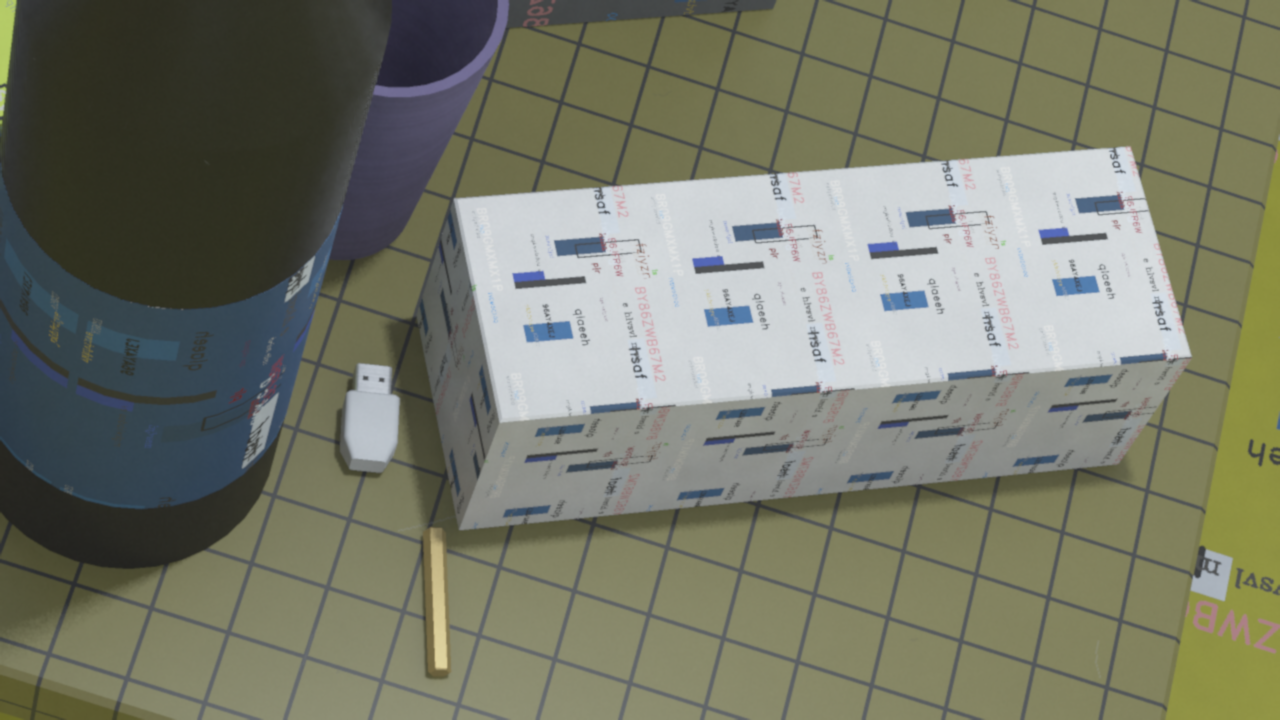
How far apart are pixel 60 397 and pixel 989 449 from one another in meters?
0.287

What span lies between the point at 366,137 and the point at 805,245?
129mm

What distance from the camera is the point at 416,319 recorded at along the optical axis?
1.169 meters

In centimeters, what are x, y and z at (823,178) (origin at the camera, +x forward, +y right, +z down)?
(113.6, 5.3, -5.2)

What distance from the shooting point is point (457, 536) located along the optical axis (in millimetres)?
1139

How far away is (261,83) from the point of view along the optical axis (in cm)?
90.6

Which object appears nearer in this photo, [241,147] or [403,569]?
[241,147]

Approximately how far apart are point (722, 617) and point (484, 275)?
0.417ft

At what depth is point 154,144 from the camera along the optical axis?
0.912 metres

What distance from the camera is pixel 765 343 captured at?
1106 mm

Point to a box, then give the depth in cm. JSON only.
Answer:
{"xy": [795, 334], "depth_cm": 111.0}

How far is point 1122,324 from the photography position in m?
1.133

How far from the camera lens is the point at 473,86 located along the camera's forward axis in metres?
1.097

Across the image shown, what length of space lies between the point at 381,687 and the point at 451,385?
0.089 meters

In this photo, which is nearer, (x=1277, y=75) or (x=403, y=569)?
(x=403, y=569)

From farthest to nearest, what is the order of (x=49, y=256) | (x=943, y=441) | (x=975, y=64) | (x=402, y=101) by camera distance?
(x=975, y=64) > (x=943, y=441) > (x=402, y=101) > (x=49, y=256)

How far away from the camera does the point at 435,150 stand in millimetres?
1123

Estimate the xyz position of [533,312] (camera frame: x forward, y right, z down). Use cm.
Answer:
(109.6, -3.0, -1.3)
